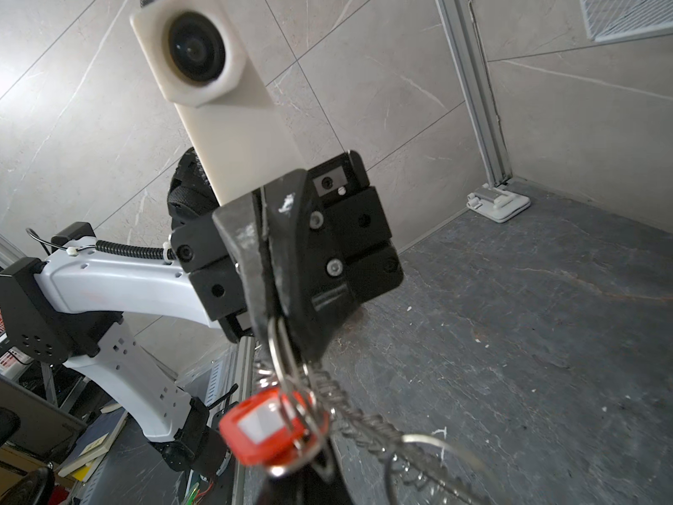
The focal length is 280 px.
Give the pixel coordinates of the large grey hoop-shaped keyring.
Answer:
(453, 449)

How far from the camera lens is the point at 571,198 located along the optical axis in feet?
1.849

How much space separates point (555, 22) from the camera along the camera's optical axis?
0.431 metres

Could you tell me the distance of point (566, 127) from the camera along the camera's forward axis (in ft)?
1.659

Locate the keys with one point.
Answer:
(265, 428)

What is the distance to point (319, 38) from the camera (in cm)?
53.3

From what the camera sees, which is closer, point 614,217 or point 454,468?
point 454,468

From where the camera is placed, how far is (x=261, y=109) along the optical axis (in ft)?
0.402

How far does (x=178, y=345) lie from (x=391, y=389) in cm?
62.2

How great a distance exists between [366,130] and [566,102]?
32.4 centimetres

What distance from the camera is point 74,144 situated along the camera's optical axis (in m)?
0.510

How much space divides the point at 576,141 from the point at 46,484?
1656mm

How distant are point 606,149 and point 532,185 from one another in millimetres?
171

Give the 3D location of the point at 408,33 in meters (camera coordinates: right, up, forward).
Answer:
(0.134, 0.395, 0.563)

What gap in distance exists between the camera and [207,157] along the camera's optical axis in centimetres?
12.4

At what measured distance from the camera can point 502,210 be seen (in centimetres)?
58.3

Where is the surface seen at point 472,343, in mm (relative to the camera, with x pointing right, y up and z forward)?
(196, -126, 440)

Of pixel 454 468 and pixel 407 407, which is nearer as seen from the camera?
pixel 454 468

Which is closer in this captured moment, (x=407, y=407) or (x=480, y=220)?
(x=407, y=407)
